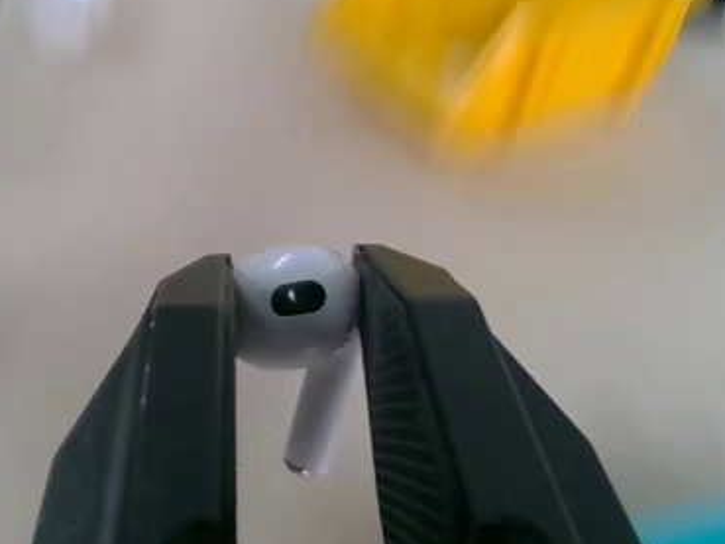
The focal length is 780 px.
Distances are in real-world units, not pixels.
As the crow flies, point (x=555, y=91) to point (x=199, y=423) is 38.3 cm.
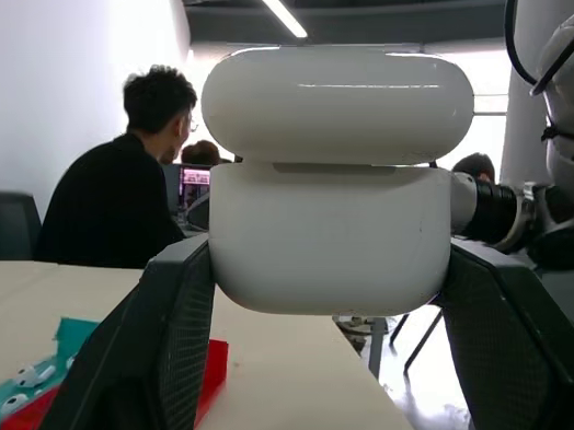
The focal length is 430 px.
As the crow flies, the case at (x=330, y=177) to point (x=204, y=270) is 3.2 cm.
